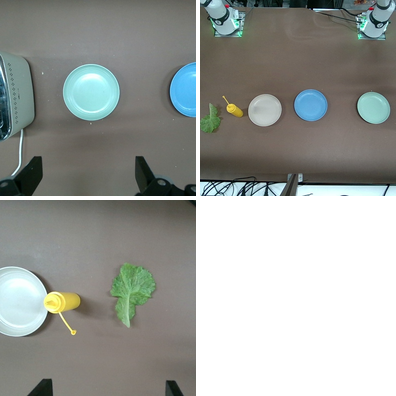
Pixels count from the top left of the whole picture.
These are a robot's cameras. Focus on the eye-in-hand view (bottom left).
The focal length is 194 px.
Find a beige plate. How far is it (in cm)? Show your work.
Pixel: (12, 301)
Opposite edges: (13, 267), (13, 336)
Apparent size = 336 - 267 = 69 px
Physical size ≈ 19.8 cm
Depth = focal length * physical size / apparent size = 194 * 19.8 / 69 = 55.7 cm
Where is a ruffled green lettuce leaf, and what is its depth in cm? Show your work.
Pixel: (132, 289)
Opposite edges: (115, 310), (145, 268)
Apparent size = sqrt((145 - 115)^2 + (310 - 268)^2) = 52 px
Physical size ≈ 14.2 cm
Depth = focal length * physical size / apparent size = 194 * 14.2 / 52 = 53.0 cm
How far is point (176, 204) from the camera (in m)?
0.523
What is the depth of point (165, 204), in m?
0.524
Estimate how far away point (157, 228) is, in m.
0.532
